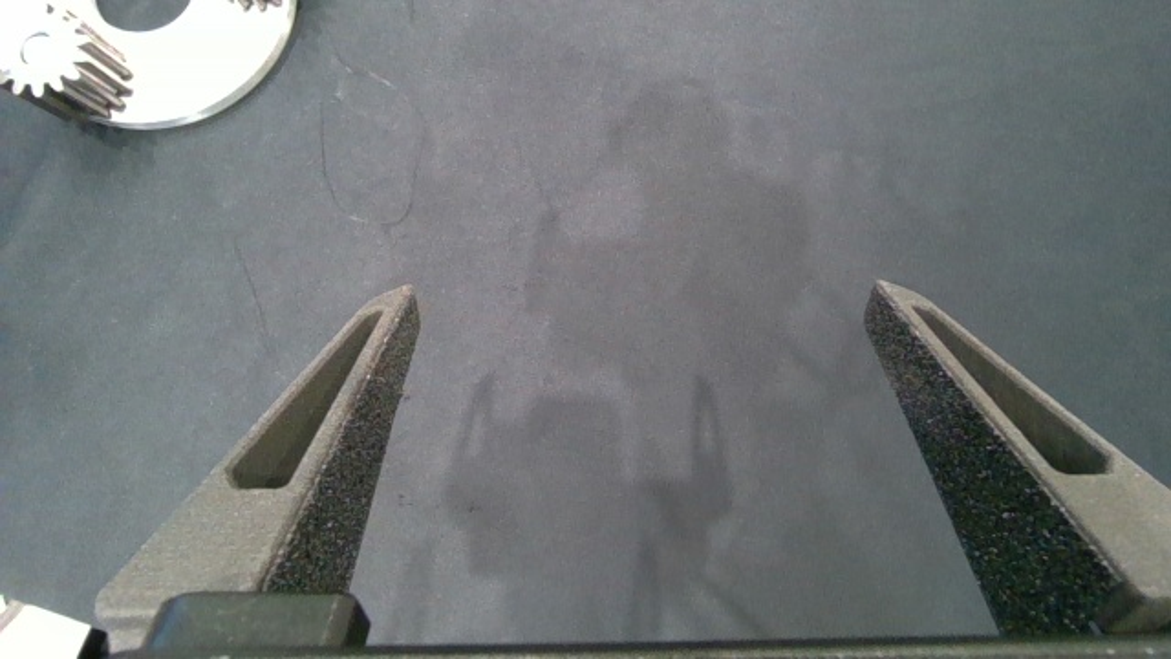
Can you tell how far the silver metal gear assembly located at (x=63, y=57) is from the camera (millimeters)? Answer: Maybe 247 mm.
